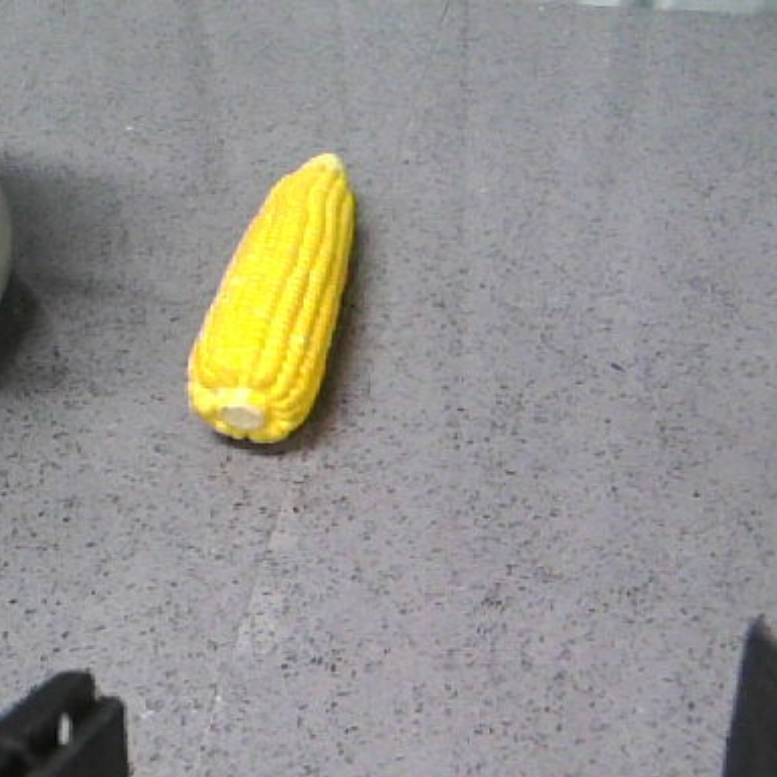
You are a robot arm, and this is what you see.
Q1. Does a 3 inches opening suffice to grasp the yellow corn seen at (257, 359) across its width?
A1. yes

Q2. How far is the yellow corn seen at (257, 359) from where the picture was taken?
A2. 368 millimeters

